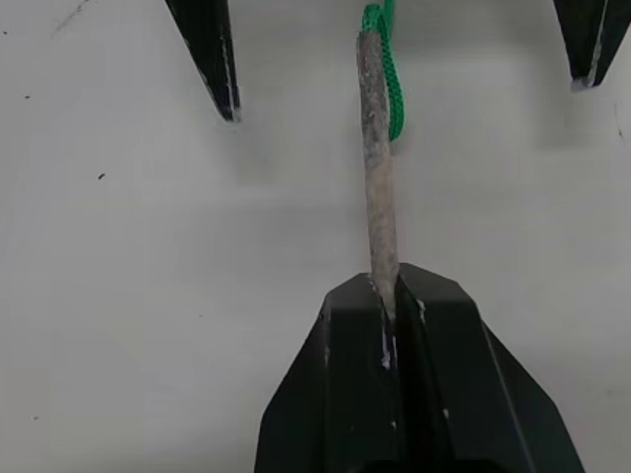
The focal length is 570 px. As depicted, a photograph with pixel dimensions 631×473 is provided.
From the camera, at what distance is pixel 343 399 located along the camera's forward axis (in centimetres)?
6.3

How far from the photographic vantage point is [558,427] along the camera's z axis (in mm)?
63

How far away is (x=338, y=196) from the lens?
12.6cm

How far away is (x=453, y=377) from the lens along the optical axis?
6.5 cm

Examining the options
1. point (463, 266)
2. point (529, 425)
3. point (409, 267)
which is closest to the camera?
point (529, 425)

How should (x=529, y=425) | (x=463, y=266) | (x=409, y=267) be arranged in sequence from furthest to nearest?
1. (x=463, y=266)
2. (x=409, y=267)
3. (x=529, y=425)

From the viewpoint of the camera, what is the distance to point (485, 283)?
0.386 ft

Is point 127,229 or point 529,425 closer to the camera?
point 529,425

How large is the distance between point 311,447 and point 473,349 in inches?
0.89

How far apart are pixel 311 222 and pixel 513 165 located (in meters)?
0.048

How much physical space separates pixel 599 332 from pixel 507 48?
7.1 cm

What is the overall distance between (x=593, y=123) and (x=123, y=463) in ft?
0.413

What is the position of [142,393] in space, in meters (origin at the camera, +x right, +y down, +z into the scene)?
(-0.034, 0.030, 0.111)

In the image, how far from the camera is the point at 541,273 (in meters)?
0.119

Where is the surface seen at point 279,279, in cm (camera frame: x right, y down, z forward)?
(-0.7, 0.9, 11.9)

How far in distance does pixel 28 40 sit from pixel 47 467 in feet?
0.341

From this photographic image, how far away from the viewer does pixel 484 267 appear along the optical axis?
0.119m

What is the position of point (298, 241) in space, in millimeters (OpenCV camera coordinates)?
(-4, 1, 122)

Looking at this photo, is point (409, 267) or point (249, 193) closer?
point (409, 267)

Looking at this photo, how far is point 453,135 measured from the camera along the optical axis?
131 millimetres

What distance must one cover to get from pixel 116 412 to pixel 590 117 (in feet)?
0.404

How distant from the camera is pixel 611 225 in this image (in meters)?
0.123

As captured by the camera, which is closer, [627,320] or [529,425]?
[529,425]
